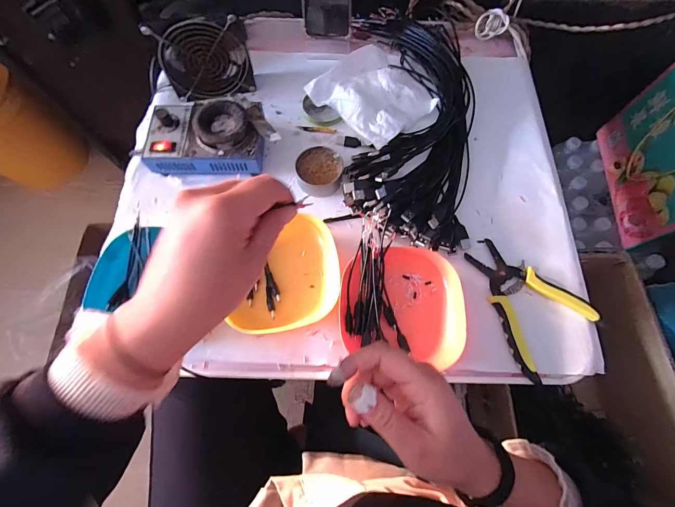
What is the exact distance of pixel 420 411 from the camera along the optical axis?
22.4cm

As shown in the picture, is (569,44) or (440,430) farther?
(569,44)

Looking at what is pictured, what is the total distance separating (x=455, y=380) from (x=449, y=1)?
0.575 meters

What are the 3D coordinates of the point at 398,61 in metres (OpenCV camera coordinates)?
(0.099, -0.311, 0.518)

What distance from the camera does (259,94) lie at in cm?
50.2

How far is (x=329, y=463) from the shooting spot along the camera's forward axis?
0.369 meters

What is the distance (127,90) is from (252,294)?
638mm

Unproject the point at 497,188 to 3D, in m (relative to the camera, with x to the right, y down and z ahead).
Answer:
(0.222, -0.091, 0.443)

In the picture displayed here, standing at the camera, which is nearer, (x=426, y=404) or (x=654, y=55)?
(x=426, y=404)

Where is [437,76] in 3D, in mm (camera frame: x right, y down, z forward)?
(153, -271, 488)

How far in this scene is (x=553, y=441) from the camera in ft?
1.759

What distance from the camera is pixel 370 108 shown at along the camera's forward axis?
46.1 centimetres

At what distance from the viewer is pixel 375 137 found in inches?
17.37

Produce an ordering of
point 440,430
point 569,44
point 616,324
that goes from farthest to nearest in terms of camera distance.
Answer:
point 569,44
point 616,324
point 440,430

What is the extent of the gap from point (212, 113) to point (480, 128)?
380 millimetres

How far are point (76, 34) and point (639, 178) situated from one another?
1146 mm

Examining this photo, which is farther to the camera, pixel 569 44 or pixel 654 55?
pixel 569 44

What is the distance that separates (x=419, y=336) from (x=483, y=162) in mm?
267

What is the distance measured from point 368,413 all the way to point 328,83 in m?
0.447

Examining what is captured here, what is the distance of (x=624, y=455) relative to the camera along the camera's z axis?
1.905 feet

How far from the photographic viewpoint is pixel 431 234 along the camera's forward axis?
0.377 m

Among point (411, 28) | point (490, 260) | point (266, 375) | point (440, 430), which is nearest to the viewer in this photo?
point (440, 430)

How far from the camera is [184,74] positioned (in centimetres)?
45.3
